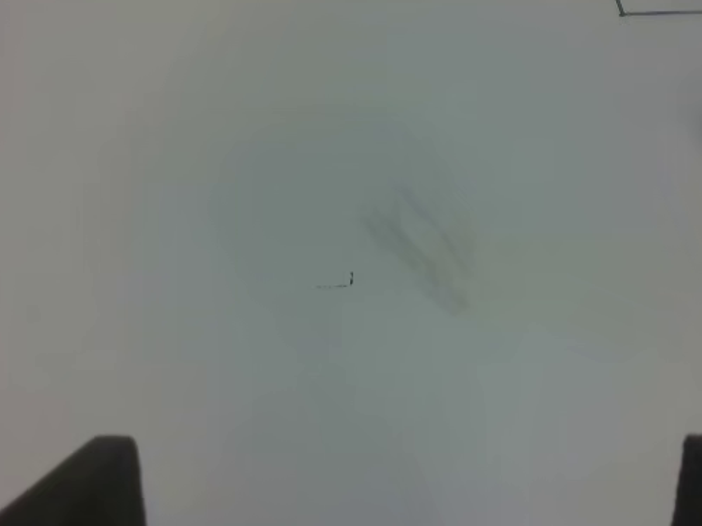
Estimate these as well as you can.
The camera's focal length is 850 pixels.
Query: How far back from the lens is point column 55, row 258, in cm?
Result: 41.1 centimeters
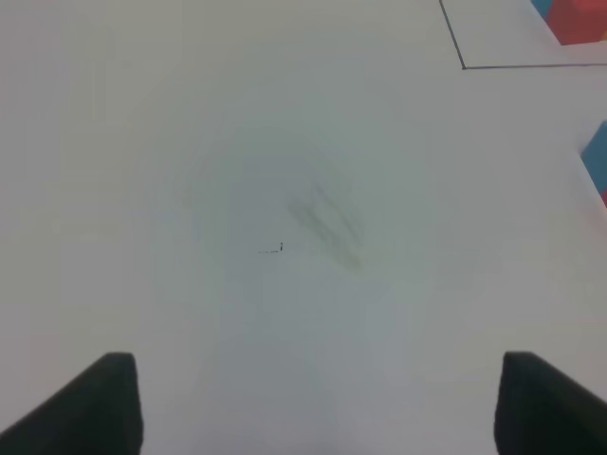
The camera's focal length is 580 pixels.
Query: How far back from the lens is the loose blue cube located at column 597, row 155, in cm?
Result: 42.9 centimeters
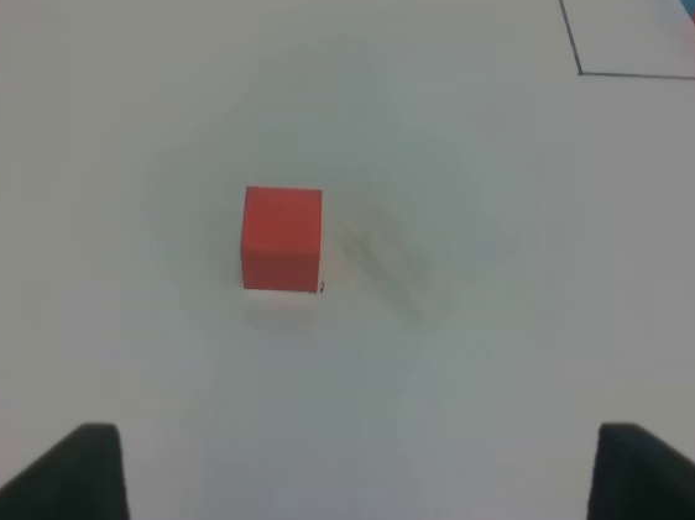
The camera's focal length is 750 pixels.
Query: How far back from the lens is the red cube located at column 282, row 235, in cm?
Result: 35.9 centimeters
